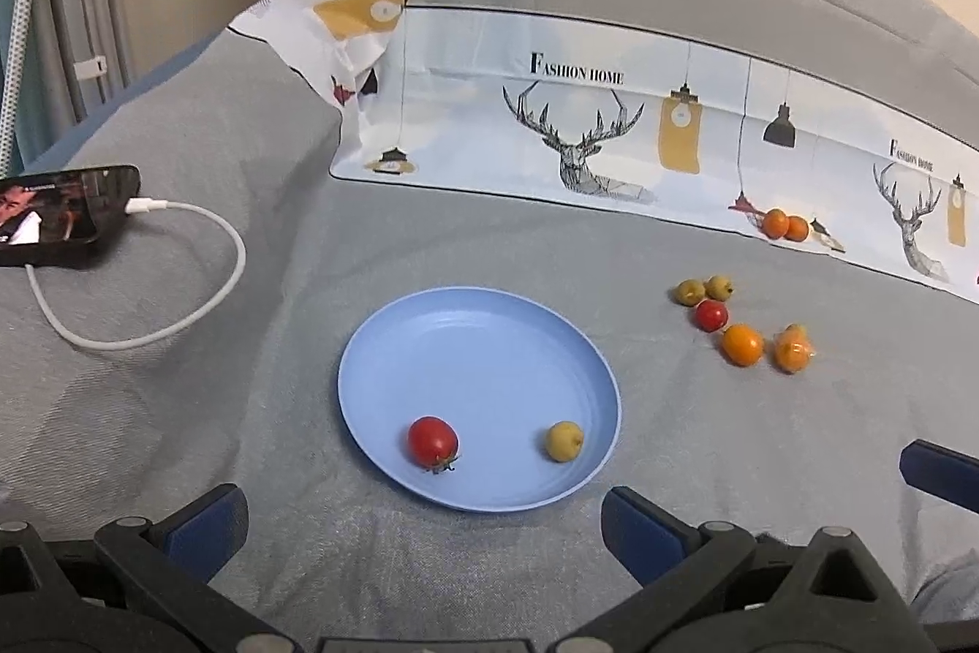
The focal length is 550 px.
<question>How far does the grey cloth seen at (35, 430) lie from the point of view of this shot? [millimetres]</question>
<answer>roughly 176 millimetres</answer>
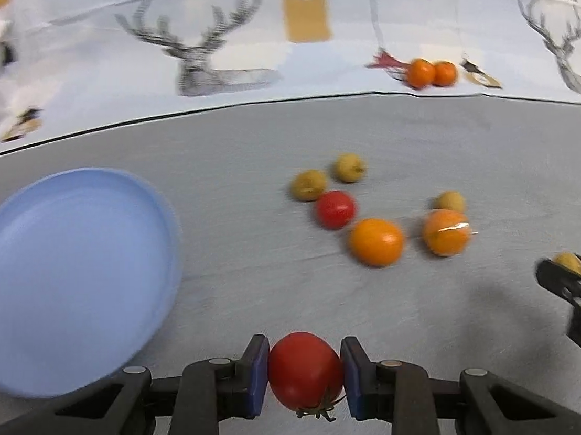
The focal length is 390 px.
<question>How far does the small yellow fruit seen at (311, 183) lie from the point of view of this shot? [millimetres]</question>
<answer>roughly 316 millimetres</answer>
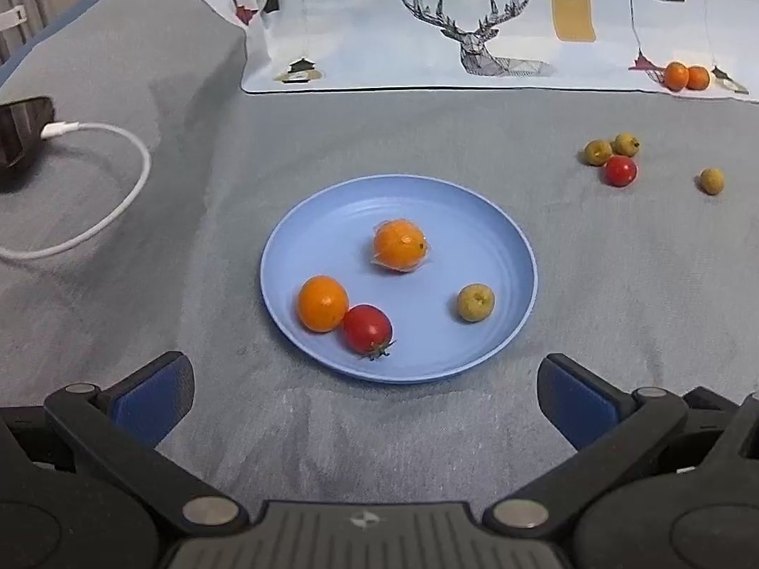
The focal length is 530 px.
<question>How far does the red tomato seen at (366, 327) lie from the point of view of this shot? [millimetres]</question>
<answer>roughly 331 millimetres</answer>
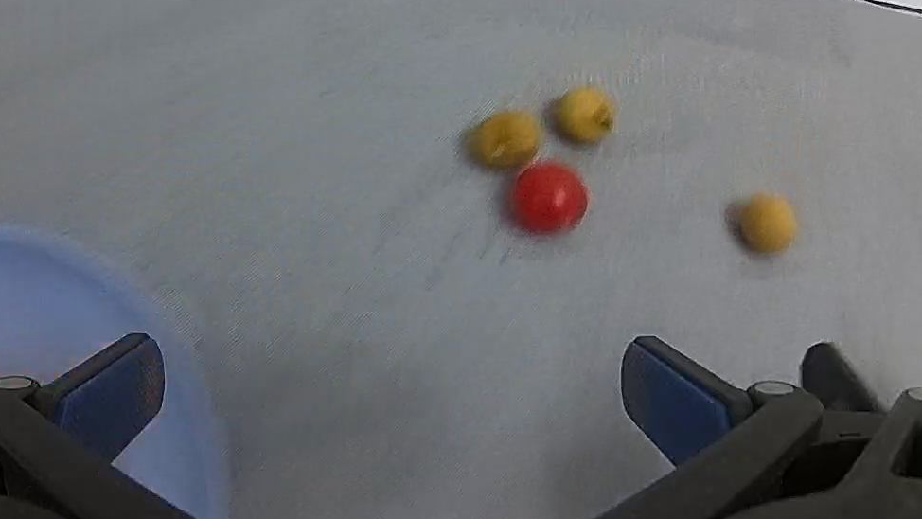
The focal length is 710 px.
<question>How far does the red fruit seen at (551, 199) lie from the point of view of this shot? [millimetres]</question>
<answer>roughly 281 millimetres</answer>
